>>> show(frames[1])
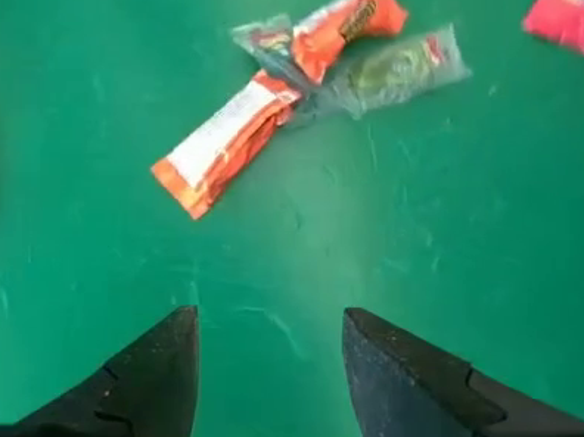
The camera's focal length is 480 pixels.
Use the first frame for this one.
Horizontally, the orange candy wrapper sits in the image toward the left.
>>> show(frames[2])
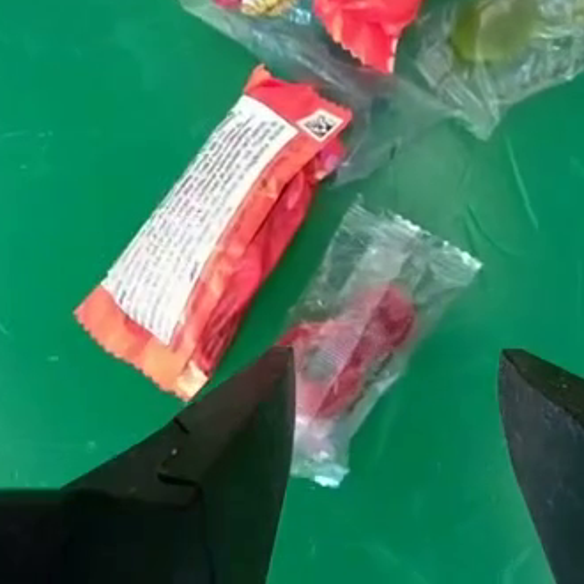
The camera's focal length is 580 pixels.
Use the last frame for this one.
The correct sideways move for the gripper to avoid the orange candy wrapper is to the right.
